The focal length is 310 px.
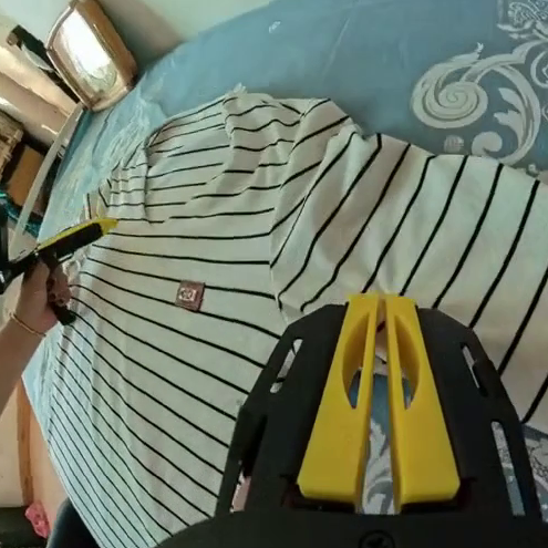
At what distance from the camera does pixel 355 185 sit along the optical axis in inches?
8.73

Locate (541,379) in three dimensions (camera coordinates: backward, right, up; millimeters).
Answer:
(-114, 137, -54)

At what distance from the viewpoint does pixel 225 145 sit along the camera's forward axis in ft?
1.243

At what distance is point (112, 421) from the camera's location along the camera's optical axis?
0.367m

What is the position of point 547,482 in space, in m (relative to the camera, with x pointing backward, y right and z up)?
(-0.095, 0.137, -0.112)

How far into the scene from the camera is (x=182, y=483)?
10.19 inches

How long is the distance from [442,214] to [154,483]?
0.370 meters

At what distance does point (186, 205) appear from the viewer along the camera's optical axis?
1.253 feet

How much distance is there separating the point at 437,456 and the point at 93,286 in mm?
571

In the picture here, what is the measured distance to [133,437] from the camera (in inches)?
12.73

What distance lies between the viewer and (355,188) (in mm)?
221

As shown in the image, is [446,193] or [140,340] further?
[140,340]

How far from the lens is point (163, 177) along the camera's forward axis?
456 millimetres

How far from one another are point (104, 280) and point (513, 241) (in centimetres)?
53.1

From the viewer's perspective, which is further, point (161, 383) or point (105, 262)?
point (105, 262)

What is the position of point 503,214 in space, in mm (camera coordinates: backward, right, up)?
(-154, 137, 41)

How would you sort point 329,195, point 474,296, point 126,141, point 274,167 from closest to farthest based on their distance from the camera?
point 474,296 → point 329,195 → point 274,167 → point 126,141

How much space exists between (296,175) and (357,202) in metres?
0.068

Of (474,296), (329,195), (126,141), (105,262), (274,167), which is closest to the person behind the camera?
(474,296)

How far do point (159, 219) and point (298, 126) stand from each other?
0.226 meters

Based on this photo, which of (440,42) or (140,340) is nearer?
(440,42)

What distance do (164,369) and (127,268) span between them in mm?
182

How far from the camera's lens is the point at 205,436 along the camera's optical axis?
0.253 meters
